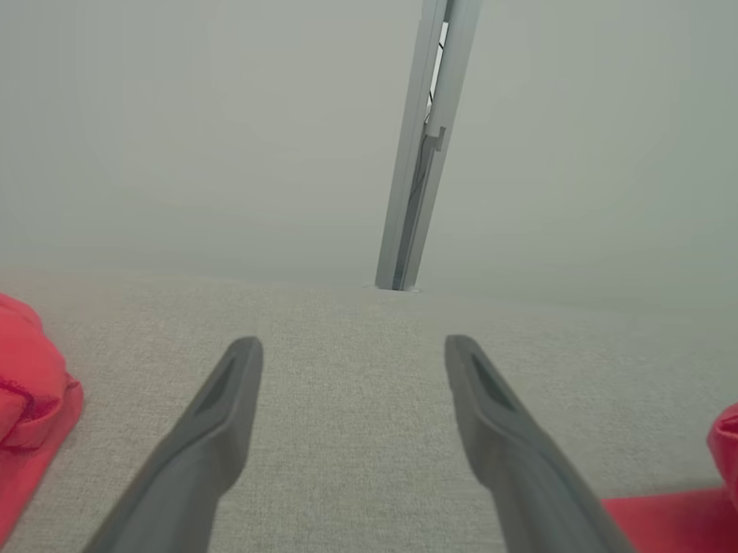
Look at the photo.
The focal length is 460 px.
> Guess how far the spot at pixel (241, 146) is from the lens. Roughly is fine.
Around 67 centimetres.
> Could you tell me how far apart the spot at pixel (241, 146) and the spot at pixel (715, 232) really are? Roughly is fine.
Around 79 centimetres.
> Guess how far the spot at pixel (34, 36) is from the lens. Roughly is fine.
Around 58 centimetres.
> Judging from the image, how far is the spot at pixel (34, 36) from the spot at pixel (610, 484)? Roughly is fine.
Around 78 centimetres.
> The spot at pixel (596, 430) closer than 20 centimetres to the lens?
Nope.
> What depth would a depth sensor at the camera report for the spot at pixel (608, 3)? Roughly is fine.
Around 63 centimetres.
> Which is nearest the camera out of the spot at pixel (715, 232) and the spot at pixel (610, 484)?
The spot at pixel (610, 484).
